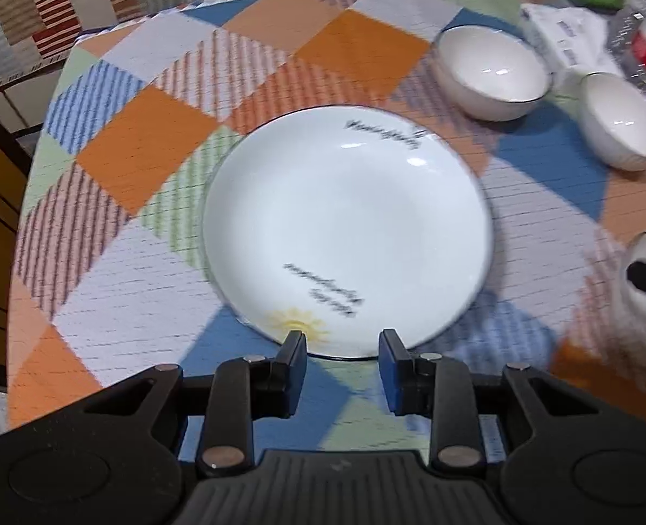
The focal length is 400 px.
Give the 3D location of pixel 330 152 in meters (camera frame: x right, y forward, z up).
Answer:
(0.006, 0.319, 0.089)

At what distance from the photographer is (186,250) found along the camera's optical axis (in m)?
0.320

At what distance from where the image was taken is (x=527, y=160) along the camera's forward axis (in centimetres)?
35.1

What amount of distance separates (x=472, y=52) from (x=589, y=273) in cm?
25.5

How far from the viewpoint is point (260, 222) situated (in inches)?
11.54

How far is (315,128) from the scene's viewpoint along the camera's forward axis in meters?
0.314

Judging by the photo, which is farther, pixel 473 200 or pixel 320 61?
pixel 320 61

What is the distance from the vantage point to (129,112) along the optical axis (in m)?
0.387

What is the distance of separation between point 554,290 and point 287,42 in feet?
1.278

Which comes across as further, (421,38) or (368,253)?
(421,38)

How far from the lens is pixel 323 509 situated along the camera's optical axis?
51mm

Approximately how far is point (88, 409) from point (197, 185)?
29.6 cm

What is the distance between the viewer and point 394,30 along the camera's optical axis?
17.05 inches

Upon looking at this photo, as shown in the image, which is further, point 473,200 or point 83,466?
point 473,200

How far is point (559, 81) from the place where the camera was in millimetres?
372

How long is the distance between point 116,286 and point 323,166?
0.200 meters

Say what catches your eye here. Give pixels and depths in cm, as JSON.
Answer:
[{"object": "patchwork tablecloth", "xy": [366, 39], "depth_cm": 42.5}, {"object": "white plate", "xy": [347, 231], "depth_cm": 29.7}]

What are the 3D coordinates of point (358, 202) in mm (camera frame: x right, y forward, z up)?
(27, 308, 46)
